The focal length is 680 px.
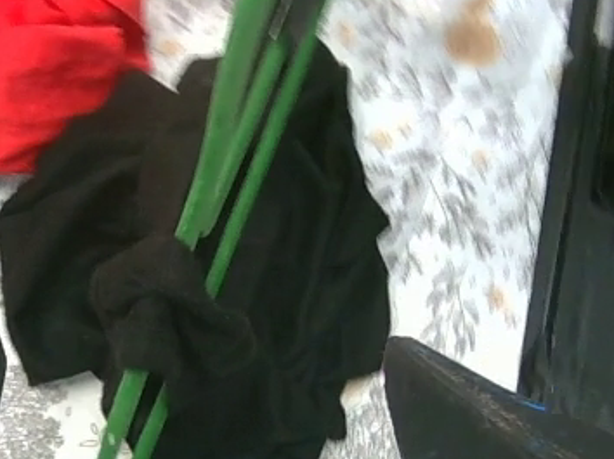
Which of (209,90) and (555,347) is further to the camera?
(555,347)

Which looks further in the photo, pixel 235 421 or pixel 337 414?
pixel 337 414

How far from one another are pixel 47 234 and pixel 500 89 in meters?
0.33

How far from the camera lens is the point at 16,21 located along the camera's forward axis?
0.41m

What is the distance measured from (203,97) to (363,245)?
13.0cm

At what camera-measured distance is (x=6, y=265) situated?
40.0 centimetres

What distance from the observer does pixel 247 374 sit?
1.154ft

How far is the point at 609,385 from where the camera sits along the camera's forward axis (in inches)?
17.29

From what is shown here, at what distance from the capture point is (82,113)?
43.6 centimetres

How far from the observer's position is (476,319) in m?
0.44

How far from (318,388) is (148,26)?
0.958ft

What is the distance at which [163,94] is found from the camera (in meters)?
0.45

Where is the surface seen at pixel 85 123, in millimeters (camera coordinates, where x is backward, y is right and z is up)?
(-430, -143, 69)

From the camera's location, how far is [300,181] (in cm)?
41.8

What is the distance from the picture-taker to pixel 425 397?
0.409 ft

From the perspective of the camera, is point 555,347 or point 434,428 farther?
point 555,347

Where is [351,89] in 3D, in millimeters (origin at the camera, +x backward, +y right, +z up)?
(-498, 30, 99)

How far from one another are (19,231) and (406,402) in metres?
0.34

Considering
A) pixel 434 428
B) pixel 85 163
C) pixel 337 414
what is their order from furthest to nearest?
pixel 85 163 → pixel 337 414 → pixel 434 428

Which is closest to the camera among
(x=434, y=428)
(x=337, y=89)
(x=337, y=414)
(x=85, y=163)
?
(x=434, y=428)

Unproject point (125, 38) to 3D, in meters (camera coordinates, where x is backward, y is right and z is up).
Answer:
(-0.466, -0.126, 0.133)

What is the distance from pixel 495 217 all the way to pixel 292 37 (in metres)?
0.28

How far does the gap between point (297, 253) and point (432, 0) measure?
22.5 cm
